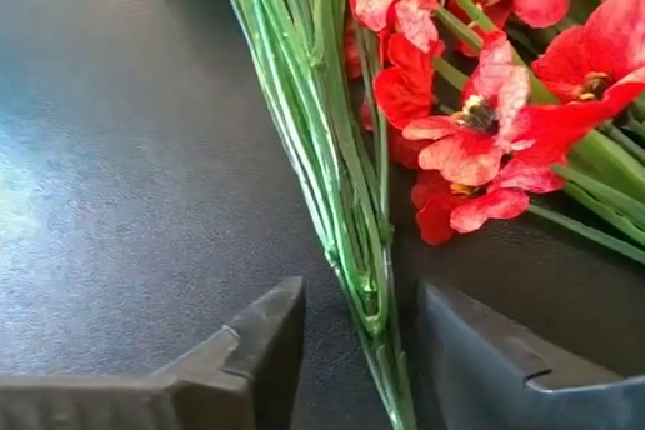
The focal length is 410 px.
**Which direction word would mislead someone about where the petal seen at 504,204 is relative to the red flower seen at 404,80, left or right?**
left

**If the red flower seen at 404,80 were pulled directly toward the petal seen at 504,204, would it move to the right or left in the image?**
right

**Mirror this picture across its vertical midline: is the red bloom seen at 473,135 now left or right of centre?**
left

